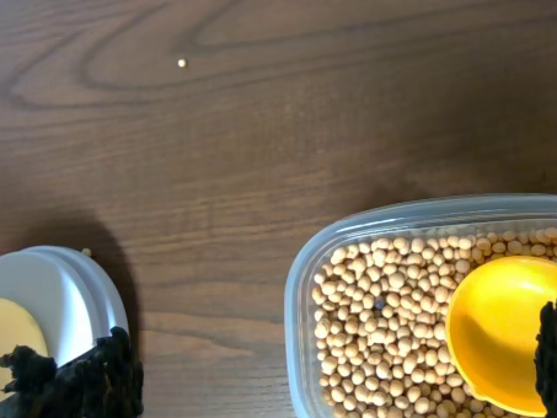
Operator: Measure the sideways offset of the pale yellow bowl at (7, 325) from the jaws. [cm] Tell me briefly.
Robot: 19.8 cm to the left to line up with the pale yellow bowl at (7, 325).
Operator: How much do the fingers need to go left or right to get in line with the yellow scoop at (505, 290), in cm? Tell me briefly.
Robot: 8.1 cm to the right, roughly.
Operator: What's the range from the camera to the yellow scoop at (505, 290), in cm? Tell me briefly.
Robot: Roughly 18.0 cm.
Operator: What advance is still needed to bring the fingertips level with the pale yellow bowl at (7, 325), in cm? Tell me briefly.
Robot: Still 12.2 cm.
